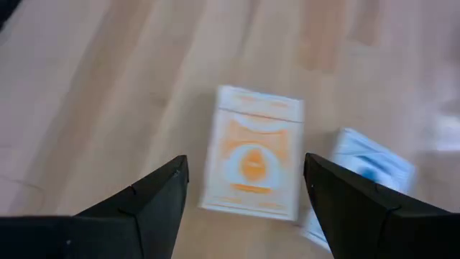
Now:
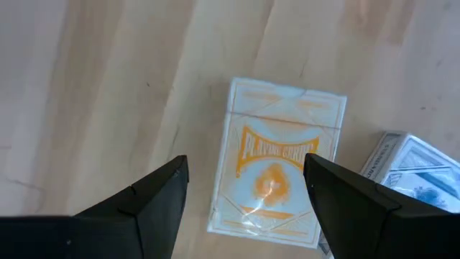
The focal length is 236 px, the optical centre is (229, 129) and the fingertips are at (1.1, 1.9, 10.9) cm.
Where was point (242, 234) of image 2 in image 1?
[230, 208]
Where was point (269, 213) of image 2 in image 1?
[252, 188]
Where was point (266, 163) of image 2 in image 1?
[248, 147]
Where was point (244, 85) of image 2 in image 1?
[230, 90]
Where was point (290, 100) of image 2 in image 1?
[263, 101]
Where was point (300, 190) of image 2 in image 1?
[275, 169]
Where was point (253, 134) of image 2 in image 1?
[238, 125]
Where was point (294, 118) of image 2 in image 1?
[267, 114]
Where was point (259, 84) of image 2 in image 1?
[241, 90]
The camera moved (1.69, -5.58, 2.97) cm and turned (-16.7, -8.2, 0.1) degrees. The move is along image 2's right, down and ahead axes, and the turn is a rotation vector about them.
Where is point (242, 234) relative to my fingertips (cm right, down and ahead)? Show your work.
In image 1: (230, 208)
Lens distortion: small
With the camera's turn undone = (230, 208) rotated by (16.7, 8.2, -0.1) degrees = (263, 137)
Disparity in y = 137 - 234 = -97 px
Pixels from centre = 137 - 129 = 8 px
Depth = (focal length * move down - pixels from centre * move ahead) / disparity = (236 * (-5.58) - 8 * 2.97) / (-97) = (-1316.88 - 23.76) / (-97) = -1340.64 / (-97) = 13.8 cm
Right of the camera = (x - centre x) * depth / focal length = (242 - 229) * 13.8 / 236 = 0.8 cm
Down from the camera = (y - centre y) * depth / focal length = (234 - 129) * 13.8 / 236 = 6.1 cm
From the fingertips = (right, down, depth) - fingertips = (0.8, 6.1, 13.8) - (1.1, 1.9, 10.9) = (-0.3, 4.2, 2.9) cm
Would the fingertips close on that exact spot? no
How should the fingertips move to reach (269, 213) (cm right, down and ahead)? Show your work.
In image 1: (252, 188)
Lens distortion: small
With the camera's turn undone = (252, 188) rotated by (16.7, 8.2, -0.1) degrees = (286, 118)
Disparity in y = 118 - 213 = -95 px
Pixels from centre = 118 - 129 = -11 px
Depth = (focal length * move down - pixels from centre * move ahead) / disparity = (236 * (-5.58) - (-11) * 2.97) / (-95) = (-1316.88 - (-32.67)) / (-95) = -1284.21 / (-95) = 13.5 cm
Right of the camera = (x - centre x) * depth / focal length = (269 - 229) * 13.5 / 236 = 2.3 cm
Down from the camera = (y - centre y) * depth / focal length = (213 - 129) * 13.5 / 236 = 4.8 cm
From the fingertips = (right, down, depth) - fingertips = (2.3, 4.8, 13.5) - (1.1, 1.9, 10.9) = (1.2, 2.9, 2.6) cm
Would the fingertips close on that exact spot? no
